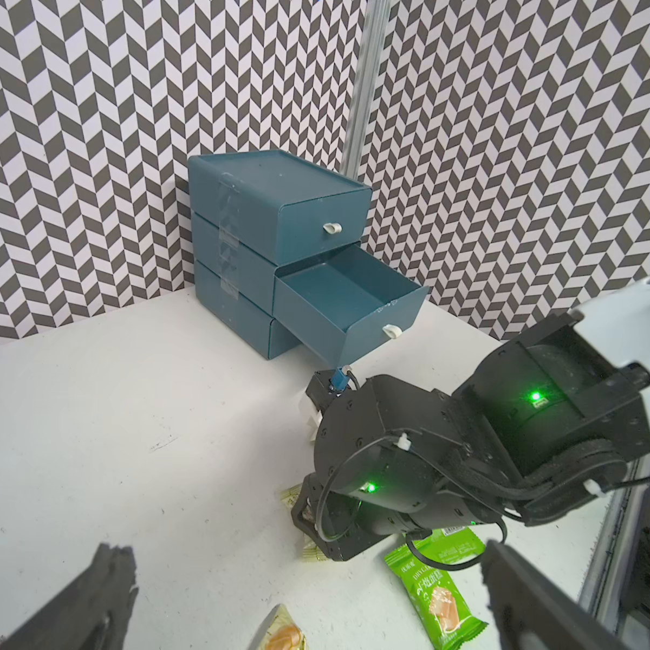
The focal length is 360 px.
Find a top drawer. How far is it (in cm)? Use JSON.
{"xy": [293, 208], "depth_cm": 45.7}
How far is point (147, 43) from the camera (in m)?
0.495
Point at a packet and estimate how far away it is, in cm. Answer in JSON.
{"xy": [452, 626], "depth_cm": 32.0}
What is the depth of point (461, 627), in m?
0.321
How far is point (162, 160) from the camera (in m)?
0.581
